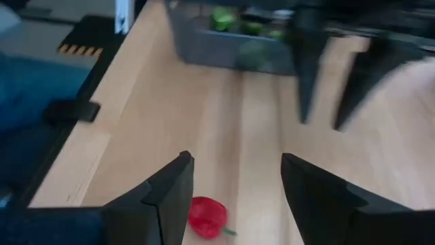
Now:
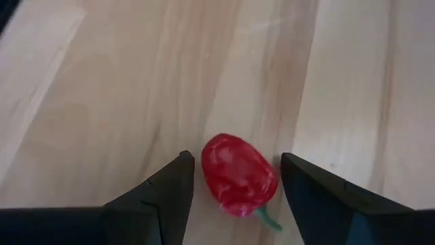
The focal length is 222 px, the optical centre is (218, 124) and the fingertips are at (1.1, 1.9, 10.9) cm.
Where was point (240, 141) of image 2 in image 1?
[210, 199]
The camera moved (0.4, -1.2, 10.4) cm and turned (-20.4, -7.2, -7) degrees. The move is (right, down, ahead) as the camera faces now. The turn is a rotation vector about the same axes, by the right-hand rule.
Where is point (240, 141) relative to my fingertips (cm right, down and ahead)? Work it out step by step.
In image 1: (210, 199)
Lens distortion: small
Without the rotation = (210, 199) rotated by (20.4, 7.2, 7) degrees = (234, 118)
Shift in y = 118 - 141 = -23 px
Pixels from centre = 118 - 124 = -6 px
Depth = (focal length * move down - pixels from centre * move ahead) / shift = (222 * (-1.2) - (-6) * 10.4) / (-23) = (-266.4 - (-62.4)) / (-23) = -204 / (-23) = 8.9 cm
Right of the camera = (x - centre x) * depth / focal length = (240 - 218) * 8.9 / 222 = 0.9 cm
Down from the camera = (y - centre y) * depth / focal length = (141 - 124) * 8.9 / 222 = 0.7 cm
From the fingertips = (right, down, depth) - fingertips = (0.9, 0.7, 8.9) - (1.1, 1.9, 10.9) = (-0.2, -1.2, -2.0) cm
Between the fingers? maybe
